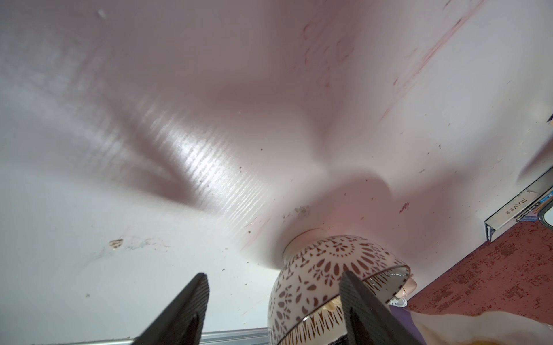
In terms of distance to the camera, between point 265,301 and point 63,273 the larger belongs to point 265,301.
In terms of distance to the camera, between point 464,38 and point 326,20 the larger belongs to point 464,38.
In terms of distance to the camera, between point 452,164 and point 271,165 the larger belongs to point 452,164.
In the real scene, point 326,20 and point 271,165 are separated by 7 cm, point to point.
